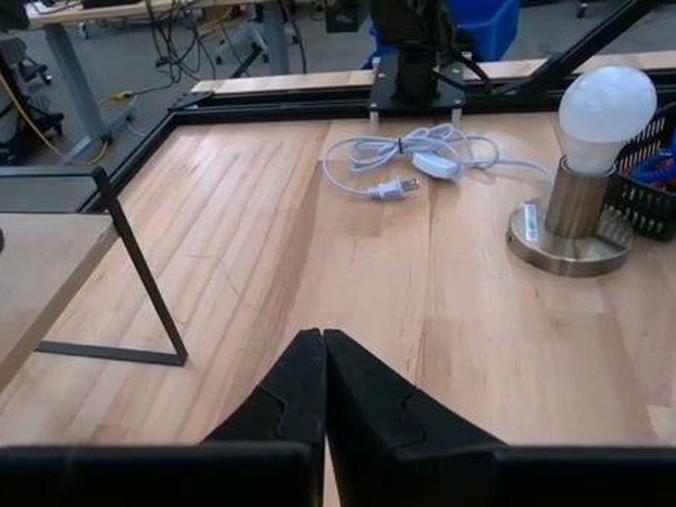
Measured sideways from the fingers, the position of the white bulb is 22.1 cm to the right.
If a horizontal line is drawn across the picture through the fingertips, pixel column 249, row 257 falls above it.
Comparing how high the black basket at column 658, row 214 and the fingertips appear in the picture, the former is higher.
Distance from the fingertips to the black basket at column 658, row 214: 42.7 cm.
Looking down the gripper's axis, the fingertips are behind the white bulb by 26.0 cm.
